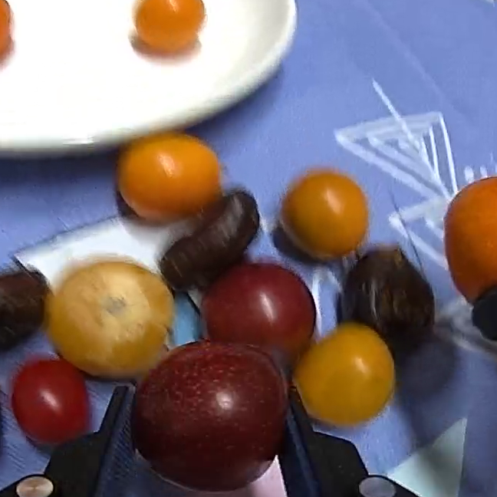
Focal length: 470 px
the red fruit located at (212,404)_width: 3 cm
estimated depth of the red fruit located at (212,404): 10 cm
